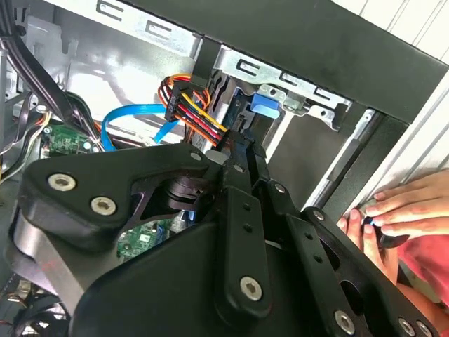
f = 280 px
Can u tell how long the blue bracket is
Give it in cm.
1.7
Grasp planning: width of the blue bracket, in cm?
1.1
What's the range from the camera to the blue bracket, in cm?
16.3
